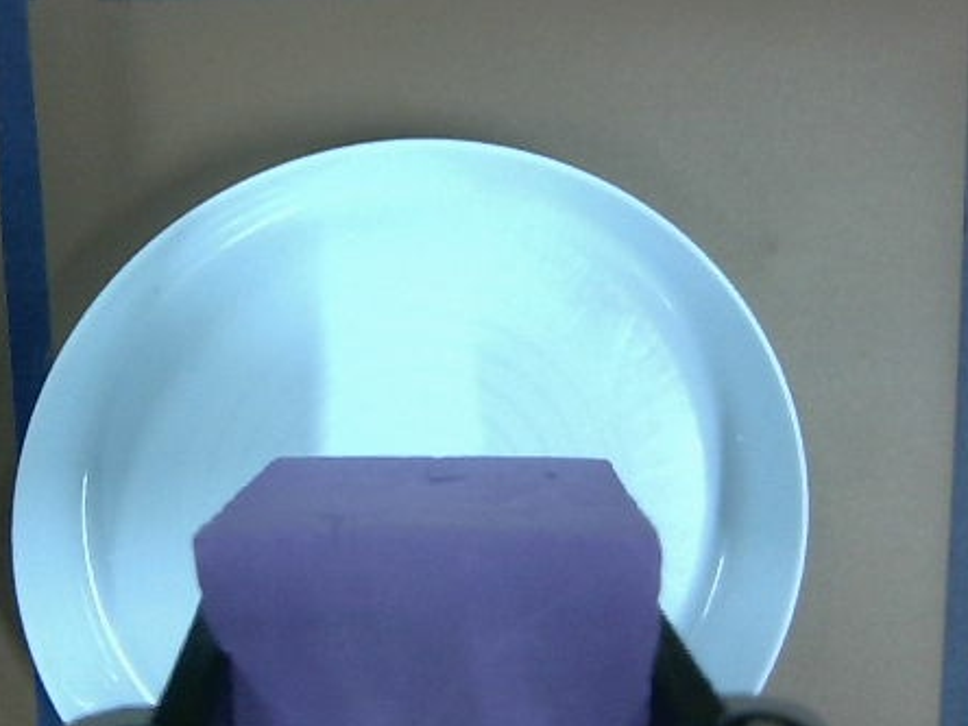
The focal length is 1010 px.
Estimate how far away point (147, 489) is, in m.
0.242
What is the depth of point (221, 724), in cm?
13.2
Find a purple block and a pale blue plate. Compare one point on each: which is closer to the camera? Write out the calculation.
Purple block: at (430, 594), depth: about 13.1 cm
Pale blue plate: at (301, 389), depth: about 24.2 cm
Compare the depths: 13.1 < 24.2
Closer to the camera: purple block
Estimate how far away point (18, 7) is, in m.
0.229
